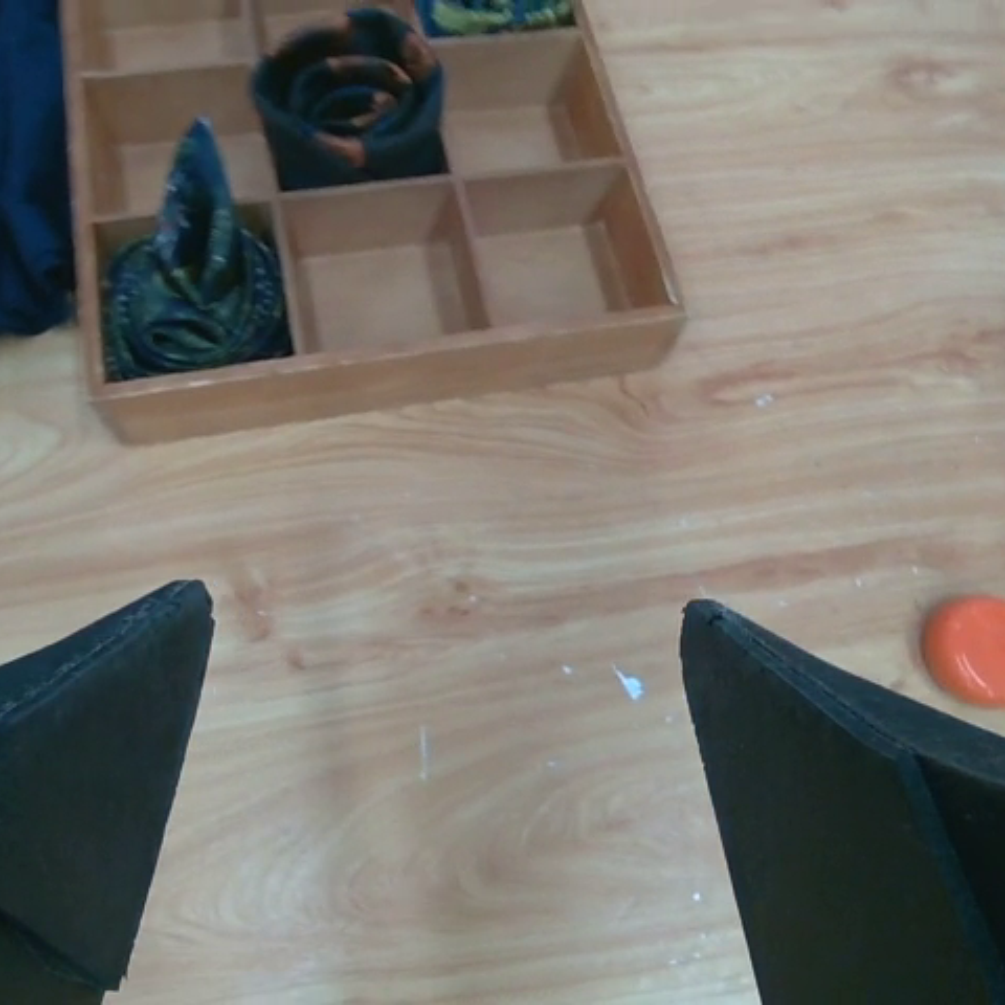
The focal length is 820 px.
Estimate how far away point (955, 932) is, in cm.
6.8
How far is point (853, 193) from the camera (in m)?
0.45
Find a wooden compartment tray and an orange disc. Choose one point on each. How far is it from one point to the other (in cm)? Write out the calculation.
Wooden compartment tray: pixel (511, 271), depth ≈ 41.7 cm
Orange disc: pixel (983, 643), depth ≈ 34.7 cm
Offset in the image plane ≈ 26.6 cm
Depth offset = 41.7 - 34.7 = 7.0 cm
Total distance = sqrt(offset in the image plane^2 + depth offset^2) = sqrt(26.6^2 + 7.0^2) = 27.5 cm
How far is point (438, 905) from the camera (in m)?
0.32
